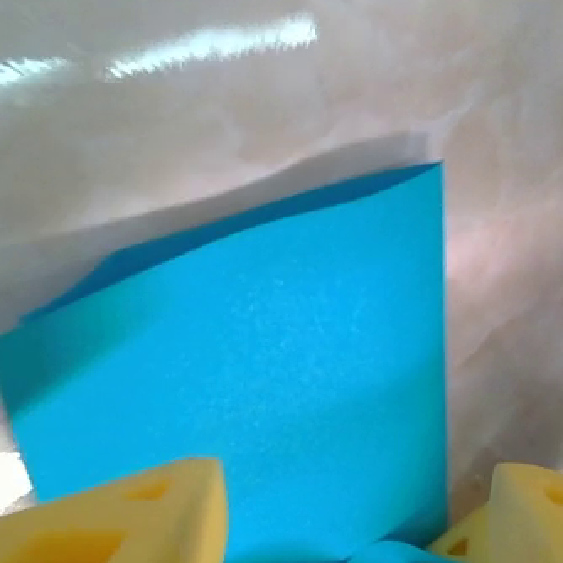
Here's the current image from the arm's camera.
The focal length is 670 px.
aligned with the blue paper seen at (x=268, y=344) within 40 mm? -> Yep.
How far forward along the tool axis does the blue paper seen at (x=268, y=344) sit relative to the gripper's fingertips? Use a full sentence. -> The blue paper seen at (x=268, y=344) lies ahead of the gripper tips, along the gripper axis, by 42 mm.
